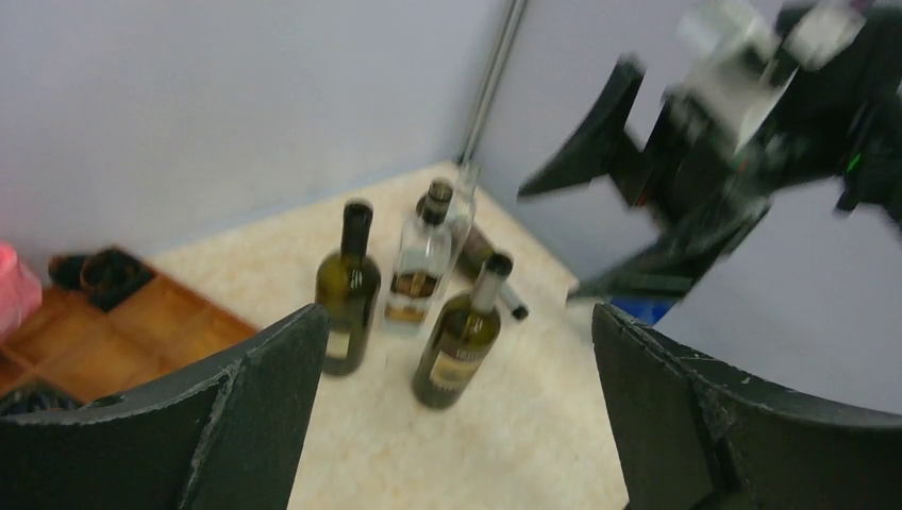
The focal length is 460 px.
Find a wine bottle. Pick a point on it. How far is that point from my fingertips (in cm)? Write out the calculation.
Where the fingertips would meet: at (458, 315), depth ≈ 14.9 cm
Wine bottle: at (349, 278), depth ≈ 50.7 cm
Forward = object depth - fingertip depth = 50.7 - 14.9 = 35.8 cm
Right of the fingertips ≈ -12.0 cm
Down from the fingertips ≈ 0.7 cm
Total distance = √(forward² + right² + down²) = √(35.8² + (-12.0)² + 0.7²) = 37.8 cm
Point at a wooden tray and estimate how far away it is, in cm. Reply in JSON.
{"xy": [83, 350], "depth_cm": 56.1}
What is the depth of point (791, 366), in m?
0.74
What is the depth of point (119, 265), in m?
0.61
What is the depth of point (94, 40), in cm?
48.7
